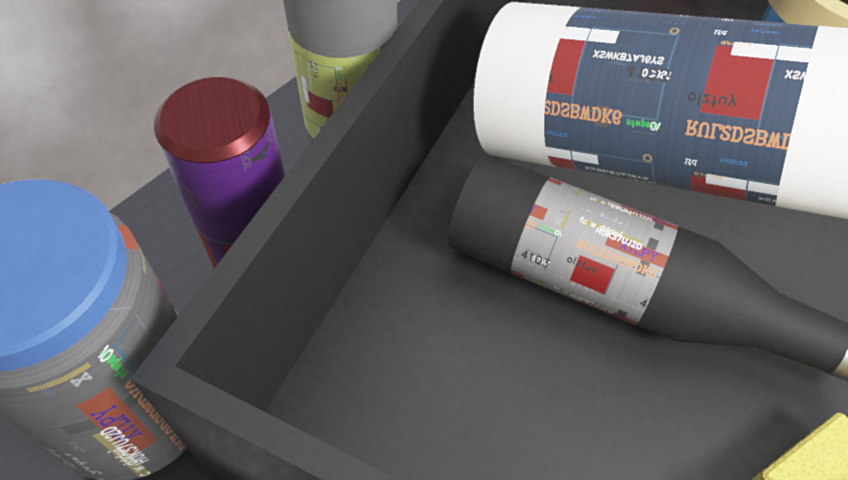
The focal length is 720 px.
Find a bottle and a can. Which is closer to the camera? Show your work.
Bottle: at (635, 266), depth ≈ 37.8 cm
Can: at (220, 156), depth ≈ 32.0 cm
Comparison: 32.0 < 37.8
Closer to the camera: can
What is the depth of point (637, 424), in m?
0.388
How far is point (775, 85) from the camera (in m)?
0.321
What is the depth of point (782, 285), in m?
0.437
